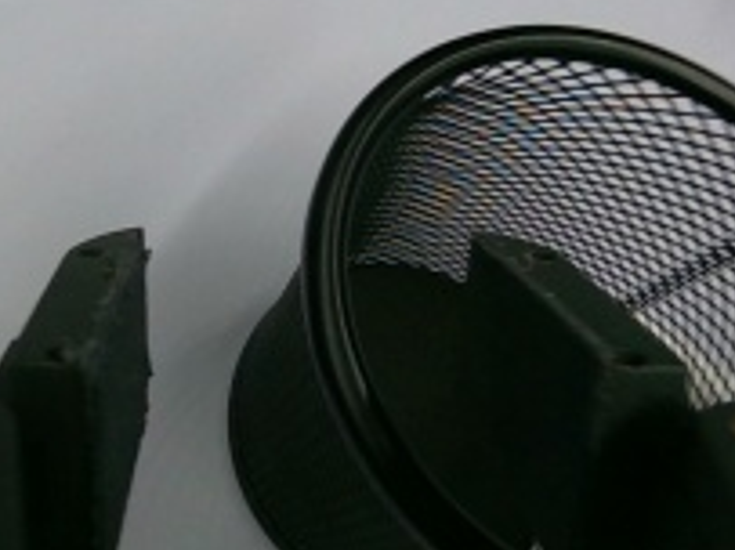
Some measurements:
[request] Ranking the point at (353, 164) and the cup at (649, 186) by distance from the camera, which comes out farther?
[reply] the cup at (649, 186)
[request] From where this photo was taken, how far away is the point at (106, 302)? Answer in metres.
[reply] 0.084m
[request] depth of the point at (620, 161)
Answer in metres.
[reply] 0.164m
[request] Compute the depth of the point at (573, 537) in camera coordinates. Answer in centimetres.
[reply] 8.1cm
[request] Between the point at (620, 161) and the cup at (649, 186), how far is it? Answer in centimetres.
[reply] 0.8cm
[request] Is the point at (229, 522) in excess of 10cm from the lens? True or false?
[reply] true
